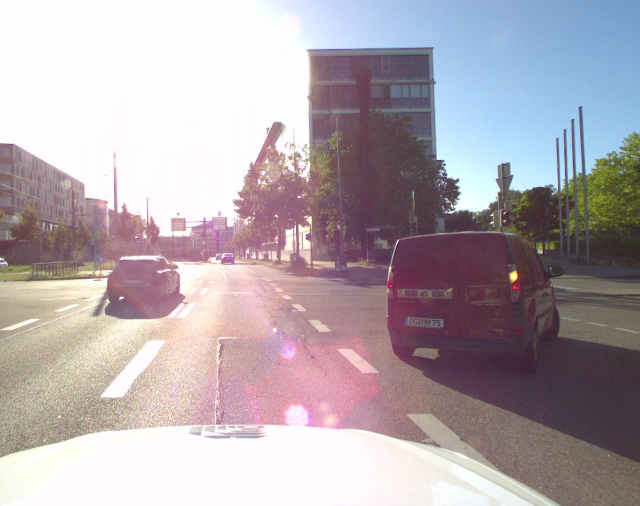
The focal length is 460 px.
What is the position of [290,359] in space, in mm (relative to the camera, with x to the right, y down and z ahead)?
(-485, 1517, 6756)

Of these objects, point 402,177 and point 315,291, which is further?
point 402,177

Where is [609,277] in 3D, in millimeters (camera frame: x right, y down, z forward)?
(12482, 1086, 24252)

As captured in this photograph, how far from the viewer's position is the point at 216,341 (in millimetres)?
7773

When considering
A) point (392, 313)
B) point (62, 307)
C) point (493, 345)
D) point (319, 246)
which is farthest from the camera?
point (319, 246)

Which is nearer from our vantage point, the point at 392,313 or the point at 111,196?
the point at 392,313

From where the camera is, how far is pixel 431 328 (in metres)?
6.18

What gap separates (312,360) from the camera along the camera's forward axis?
22.3 feet

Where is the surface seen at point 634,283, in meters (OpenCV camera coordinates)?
(11.70, 1.16, 21.12)

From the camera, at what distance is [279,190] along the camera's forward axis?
37536mm

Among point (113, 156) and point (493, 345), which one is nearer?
point (493, 345)

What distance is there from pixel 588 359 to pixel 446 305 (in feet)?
9.37

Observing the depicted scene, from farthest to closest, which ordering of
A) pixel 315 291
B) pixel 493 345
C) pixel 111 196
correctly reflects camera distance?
pixel 111 196 > pixel 315 291 > pixel 493 345

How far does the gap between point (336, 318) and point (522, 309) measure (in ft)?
17.3

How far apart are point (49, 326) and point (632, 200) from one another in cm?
6205

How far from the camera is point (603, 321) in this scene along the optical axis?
11081 millimetres

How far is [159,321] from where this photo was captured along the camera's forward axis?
964cm

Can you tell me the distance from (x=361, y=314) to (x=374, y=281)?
1238 centimetres

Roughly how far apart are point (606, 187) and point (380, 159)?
94.3ft

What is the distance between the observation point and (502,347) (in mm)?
5897

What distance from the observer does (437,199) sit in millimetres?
48680

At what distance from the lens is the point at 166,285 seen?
532 inches

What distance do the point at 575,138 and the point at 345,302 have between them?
29902mm
